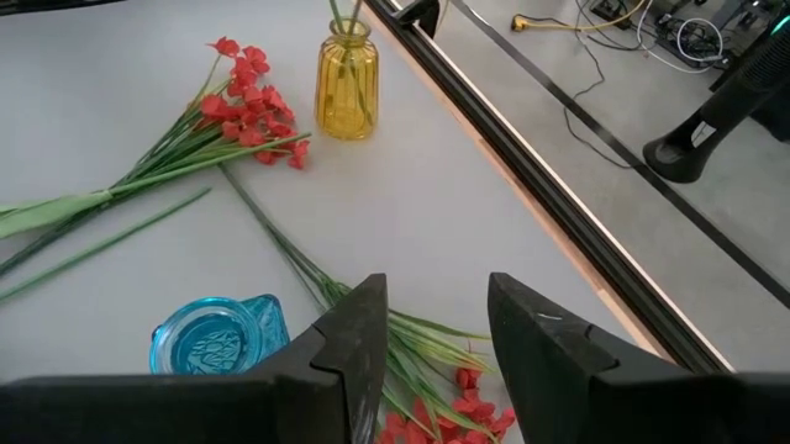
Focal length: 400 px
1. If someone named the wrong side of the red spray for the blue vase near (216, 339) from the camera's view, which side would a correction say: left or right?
Left
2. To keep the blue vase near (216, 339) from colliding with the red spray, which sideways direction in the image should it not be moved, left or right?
Right
